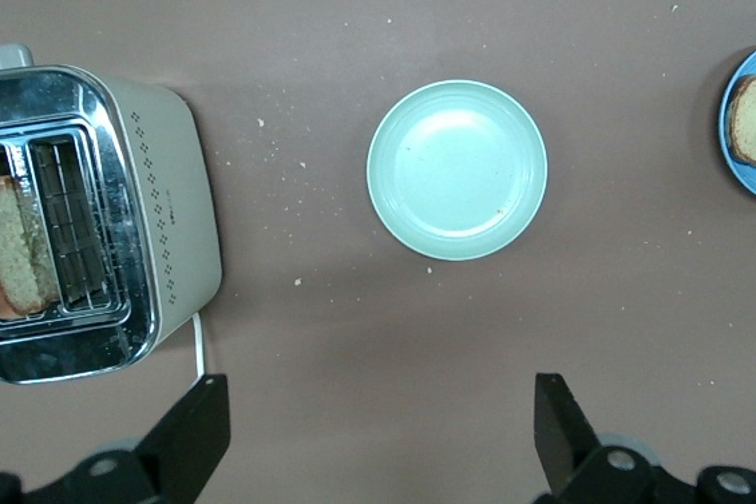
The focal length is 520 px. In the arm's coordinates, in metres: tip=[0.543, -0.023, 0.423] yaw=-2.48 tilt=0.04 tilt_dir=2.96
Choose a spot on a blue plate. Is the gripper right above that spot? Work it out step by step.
Blue plate: at (458, 150)
Going straight down, the gripper lands at: (397, 199)
Gap right in the image ≈ 0.070 m
Gap up in the image ≈ 0.054 m
Image right, in the arm's axes = (cos(yaw), sin(yaw)) = (cos(-2.48), sin(-2.48)) = (-0.789, -0.614)
Image up, in the arm's axes = (-sin(yaw), cos(yaw)) = (0.614, -0.789)
Move = gap right × image right + gap up × image up = 0.070 × (-0.789, -0.614) + 0.054 × (0.614, -0.789) = (-0.022, -0.086) m
Target = tip + move = (0.543, -0.023) + (-0.022, -0.086) = (0.521, -0.109) m
Distance to move = √((-0.022)² + (-0.086)²) = 0.089 m
Lined up (within 0.02 m)? 0.089 ≥ 0.02, so no
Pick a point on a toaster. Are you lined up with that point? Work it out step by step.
Toaster: at (101, 153)
Going straight down, the gripper lands at: (397, 199)
Gap right in the image ≈ -0.225 m
Gap up in the image ≈ 0.066 m
Image right, in the arm's axes = (cos(yaw), sin(yaw)) = (cos(-2.48), sin(-2.48)) = (-0.789, -0.614)
Image up, in the arm's axes = (-sin(yaw), cos(yaw)) = (0.614, -0.789)
Move = gap right × image right + gap up × image up = -0.225 × (-0.789, -0.614) + 0.066 × (0.614, -0.789) = (0.218, 0.086) m
Target = tip + move = (0.543, -0.023) + (0.218, 0.086) = (0.761, 0.063) m
Distance to move = √(0.218² + 0.086²) = 0.234 m
Lined up (within 0.02 m)? 0.234 ≥ 0.02, so no
